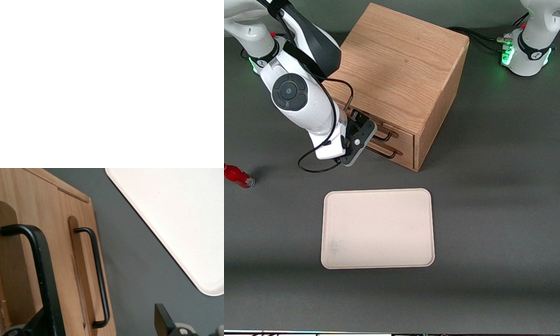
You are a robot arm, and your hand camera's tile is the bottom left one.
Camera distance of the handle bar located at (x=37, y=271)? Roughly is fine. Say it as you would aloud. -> Five inches.
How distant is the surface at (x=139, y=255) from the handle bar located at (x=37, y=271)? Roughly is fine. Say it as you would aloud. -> Eleven inches.
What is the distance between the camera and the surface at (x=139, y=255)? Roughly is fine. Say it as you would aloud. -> Fifteen inches.
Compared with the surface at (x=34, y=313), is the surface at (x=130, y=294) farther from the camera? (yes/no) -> Yes.
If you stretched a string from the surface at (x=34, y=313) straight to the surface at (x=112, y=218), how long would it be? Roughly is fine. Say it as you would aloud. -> Eleven inches.
